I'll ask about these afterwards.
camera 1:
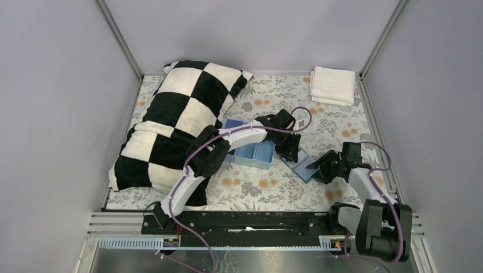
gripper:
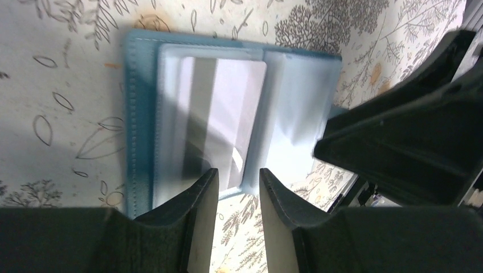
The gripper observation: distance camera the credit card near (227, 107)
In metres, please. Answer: 0.137 m
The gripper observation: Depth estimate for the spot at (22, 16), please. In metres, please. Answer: 0.079 m
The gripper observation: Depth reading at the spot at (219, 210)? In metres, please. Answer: 0.177 m
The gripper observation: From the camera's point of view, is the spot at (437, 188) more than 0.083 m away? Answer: Yes
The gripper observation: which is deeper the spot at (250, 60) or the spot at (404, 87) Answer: The spot at (404, 87)
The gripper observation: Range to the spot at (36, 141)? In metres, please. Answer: 0.093 m
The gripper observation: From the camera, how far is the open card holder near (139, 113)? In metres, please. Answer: 0.112 m
